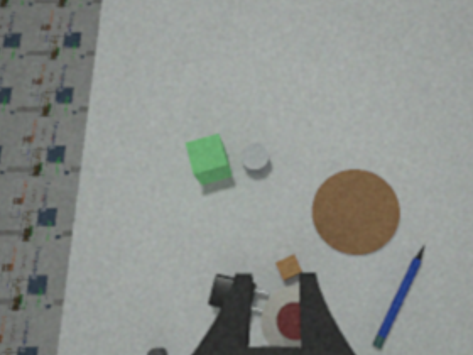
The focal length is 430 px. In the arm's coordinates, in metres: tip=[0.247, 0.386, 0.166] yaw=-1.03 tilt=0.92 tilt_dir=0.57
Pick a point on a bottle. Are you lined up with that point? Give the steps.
Bottle: at (284, 318)
Spot straight below the gripper: (290, 304)
Error right in the picture ≈ -0.006 m
Error up in the picture ≈ -0.012 m
Picture right, in the arm's axes = (cos(yaw), sin(yaw)) = (cos(-1.03), sin(-1.03)) = (0.515, -0.857)
Picture up, in the arm's axes = (-sin(yaw), cos(yaw)) = (0.857, 0.515)
Move = error right × picture right + error up × picture up = -0.006 × (0.515, -0.857) + (-0.012) × (0.857, 0.515) = (-0.013, -0.001) m
New position = tip + move = (0.247, 0.386) + (-0.013, -0.001) = (0.234, 0.385) m
Length of the move = √((-0.013)² + (-0.001)²) = 0.013 m
Lined up (within 0.02 m)? 0.013 < 0.02, so yes
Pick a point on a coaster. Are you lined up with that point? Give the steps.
Coaster: at (355, 212)
Spot straight below the gripper: (290, 304)
Error right in the picture ≈ 0.071 m
Error up in the picture ≈ 0.109 m
Picture right, in the arm's axes = (cos(yaw), sin(yaw)) = (cos(-1.03), sin(-1.03)) = (0.515, -0.857)
Picture up, in the arm's axes = (-sin(yaw), cos(yaw)) = (0.857, 0.515)
Move = error right × picture right + error up × picture up = 0.071 × (0.515, -0.857) + 0.109 × (0.857, 0.515) = (0.130, -0.005) m
New position = tip + move = (0.247, 0.386) + (0.130, -0.005) = (0.377, 0.381) m
Length of the move = √(0.130² + (-0.005)²) = 0.130 m
Lined up (within 0.02 m)? 0.130 ≥ 0.02, so no
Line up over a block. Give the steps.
Block: at (289, 267)
Spot straight below the gripper: (290, 304)
Error right in the picture ≈ -0.004 m
Error up in the picture ≈ 0.043 m
Picture right, in the arm's axes = (cos(yaw), sin(yaw)) = (cos(-1.03), sin(-1.03)) = (0.515, -0.857)
Picture up, in the arm's axes = (-sin(yaw), cos(yaw)) = (0.857, 0.515)
Move = error right × picture right + error up × picture up = -0.004 × (0.515, -0.857) + 0.043 × (0.857, 0.515) = (0.035, 0.026) m
New position = tip + move = (0.247, 0.386) + (0.035, 0.026) = (0.282, 0.412) m
Length of the move = √(0.035² + 0.026²) = 0.044 m
Lined up to begin with (within 0.02 m)? 0.044 ≥ 0.02, so no
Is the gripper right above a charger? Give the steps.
Charger: at (222, 291)
Spot straight below the gripper: (290, 304)
Error right in the picture ≈ -0.076 m
Error up in the picture ≈ 0.019 m
Picture right, in the arm's axes = (cos(yaw), sin(yaw)) = (cos(-1.03), sin(-1.03)) = (0.515, -0.857)
Picture up, in the arm's axes = (-sin(yaw), cos(yaw)) = (0.857, 0.515)
Move = error right × picture right + error up × picture up = -0.076 × (0.515, -0.857) + 0.019 × (0.857, 0.515) = (-0.023, 0.075) m
New position = tip + move = (0.247, 0.386) + (-0.023, 0.075) = (0.224, 0.461) m
Length of the move = √((-0.023)² + 0.075²) = 0.078 m
Lined up (within 0.02 m)? 0.078 ≥ 0.02, so no
